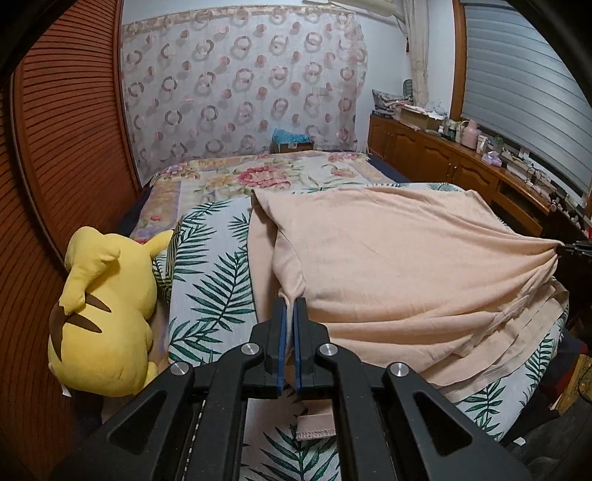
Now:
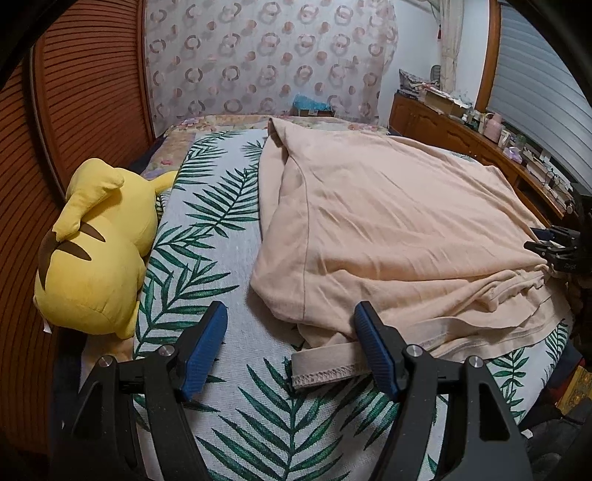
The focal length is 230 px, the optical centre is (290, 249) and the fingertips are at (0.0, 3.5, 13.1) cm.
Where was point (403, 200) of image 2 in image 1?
[384, 262]
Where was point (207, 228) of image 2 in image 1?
[212, 322]
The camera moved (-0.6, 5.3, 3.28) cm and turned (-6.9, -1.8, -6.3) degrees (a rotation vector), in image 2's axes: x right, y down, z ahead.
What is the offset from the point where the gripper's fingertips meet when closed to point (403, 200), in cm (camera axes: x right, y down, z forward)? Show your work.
Match in image 1: (384, 262)
Lens distortion: too large to triangulate
Depth by eye ≈ 19.6 cm
Right of the camera ≈ 10.7 cm
Down from the camera ≈ -4.7 cm
From the fingertips = (right, down, depth) - fingertips = (10.7, -4.7, 19.6) - (0.0, 3.5, 13.1) = (10.7, -8.2, 6.5) cm
Between the fingers? no
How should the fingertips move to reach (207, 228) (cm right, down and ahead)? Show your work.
Match in image 1: (212, 322)
Lens distortion: too large to triangulate
Depth by eye ≈ 17.4 cm
Right of the camera ≈ -6.6 cm
Down from the camera ≈ -1.7 cm
From the fingertips = (right, down, depth) - fingertips = (-6.6, -1.7, 17.4) - (0.0, 3.5, 13.1) = (-6.6, -5.2, 4.3) cm
Between the fingers? no
